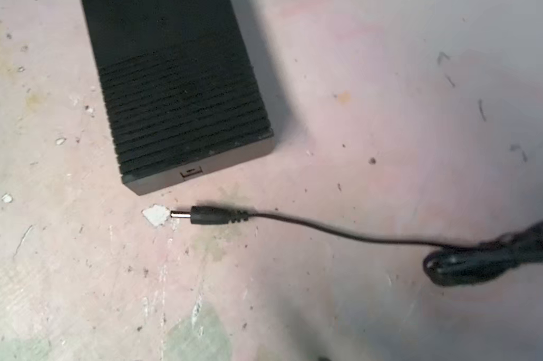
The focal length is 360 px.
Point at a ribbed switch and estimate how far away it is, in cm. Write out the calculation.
Position in the image: (164, 26)
Endpoints: (92, 45), (231, 3)
Size in the image = sqrt((231 - 92)^2 + (45 - 3)^2) = 145 px
True size: about 6.5 cm
Distance from the camera = focal length * true size / size in the image = 360 * 6.5 / 145 = 16.1 cm
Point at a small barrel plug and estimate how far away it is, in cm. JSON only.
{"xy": [211, 217], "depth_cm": 16.4}
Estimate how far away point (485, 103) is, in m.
0.177
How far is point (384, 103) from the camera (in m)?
0.178
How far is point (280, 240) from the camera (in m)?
0.168
